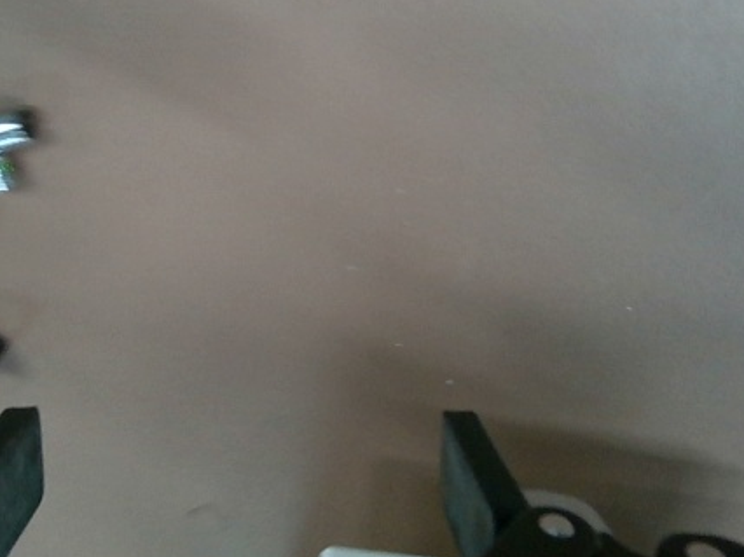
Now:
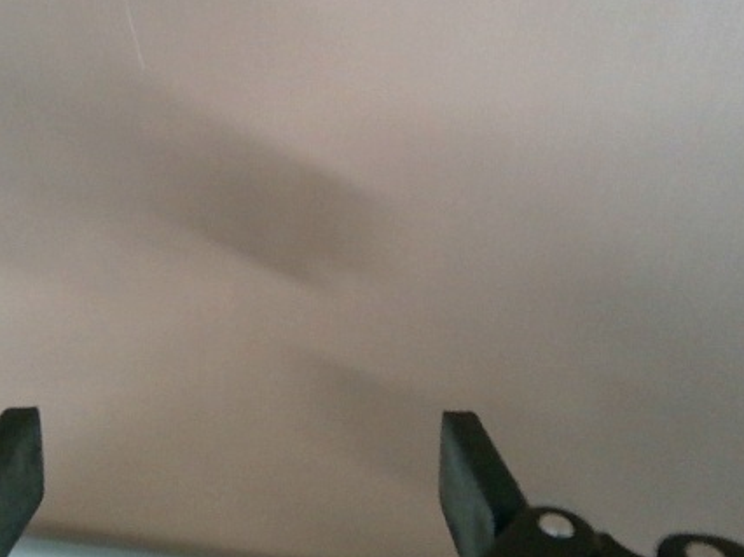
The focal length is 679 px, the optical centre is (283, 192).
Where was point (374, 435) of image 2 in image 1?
out of view
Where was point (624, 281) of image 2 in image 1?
[729, 511]
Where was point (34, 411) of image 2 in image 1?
on the gripper
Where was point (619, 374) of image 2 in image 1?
out of view
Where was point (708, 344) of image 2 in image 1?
out of view
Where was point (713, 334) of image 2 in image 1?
out of view
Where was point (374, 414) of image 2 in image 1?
out of view
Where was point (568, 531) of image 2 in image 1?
on the gripper
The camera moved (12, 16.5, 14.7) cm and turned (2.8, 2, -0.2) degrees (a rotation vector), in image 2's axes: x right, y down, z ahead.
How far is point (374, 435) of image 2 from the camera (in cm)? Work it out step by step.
In image 1: out of view, so can't triangulate
Estimated depth ≈ 25.4 cm
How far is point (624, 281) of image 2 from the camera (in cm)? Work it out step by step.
In image 1: (729, 511)
Lens distortion: small
Without the rotation = (729, 511) rotated by (-2.8, -2, 0.2) degrees = (705, 546)
Disparity in y = 546 − 281 = 265 px
Pixels from centre = 546 − 192 = 354 px
Depth = (focal length × move down − pixels from centre × move ahead) / disparity = (679 × 16.5 − 354 × 14.7) / 265 = (11203.5 − 5203.8) / 265 = 5999.7 / 265 = 22.6 cm
